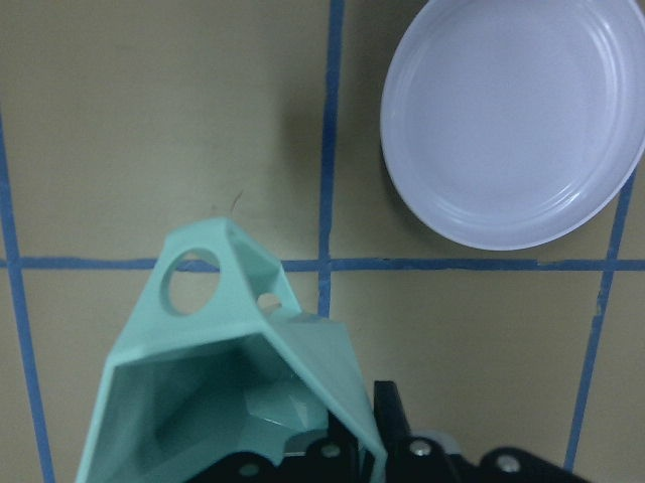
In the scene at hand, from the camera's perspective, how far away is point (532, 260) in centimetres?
38.8

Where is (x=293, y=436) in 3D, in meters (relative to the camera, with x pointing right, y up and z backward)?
(-0.008, -0.051, -0.123)

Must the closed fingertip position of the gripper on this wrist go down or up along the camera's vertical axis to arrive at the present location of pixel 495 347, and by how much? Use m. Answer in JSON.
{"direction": "down", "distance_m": 0.034}

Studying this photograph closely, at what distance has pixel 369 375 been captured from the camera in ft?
1.343

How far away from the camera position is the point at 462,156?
35.2cm

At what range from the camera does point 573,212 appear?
35.9 cm

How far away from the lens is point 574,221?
35.7 centimetres

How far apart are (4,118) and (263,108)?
0.601ft

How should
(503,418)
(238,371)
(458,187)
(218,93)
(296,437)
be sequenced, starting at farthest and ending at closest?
(503,418)
(458,187)
(218,93)
(238,371)
(296,437)

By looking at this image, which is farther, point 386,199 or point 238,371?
point 386,199

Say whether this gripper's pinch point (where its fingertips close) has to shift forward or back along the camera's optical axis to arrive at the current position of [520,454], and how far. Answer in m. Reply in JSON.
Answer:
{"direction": "back", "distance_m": 0.055}

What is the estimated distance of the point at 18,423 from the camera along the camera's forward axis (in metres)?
0.399

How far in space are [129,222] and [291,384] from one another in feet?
0.667

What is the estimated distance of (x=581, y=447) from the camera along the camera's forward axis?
445 mm

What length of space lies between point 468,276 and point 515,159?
0.329 feet

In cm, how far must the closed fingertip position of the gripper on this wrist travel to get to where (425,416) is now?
29.3

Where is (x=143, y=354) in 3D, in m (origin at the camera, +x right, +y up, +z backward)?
(-0.052, -0.032, -0.134)

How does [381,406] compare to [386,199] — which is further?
[386,199]

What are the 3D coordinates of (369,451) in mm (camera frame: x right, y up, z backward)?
(12, -56, -125)

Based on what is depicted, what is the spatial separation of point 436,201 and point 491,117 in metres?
0.073

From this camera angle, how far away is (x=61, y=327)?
1.239 feet

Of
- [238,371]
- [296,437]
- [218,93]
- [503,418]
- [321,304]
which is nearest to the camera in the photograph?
[296,437]

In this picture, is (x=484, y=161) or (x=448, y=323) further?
(x=448, y=323)

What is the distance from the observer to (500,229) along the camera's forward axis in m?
0.362

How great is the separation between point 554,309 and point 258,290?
0.283m

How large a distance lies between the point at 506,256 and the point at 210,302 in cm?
30.6

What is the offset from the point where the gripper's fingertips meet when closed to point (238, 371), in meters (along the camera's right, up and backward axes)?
(-0.054, -0.004, -0.063)
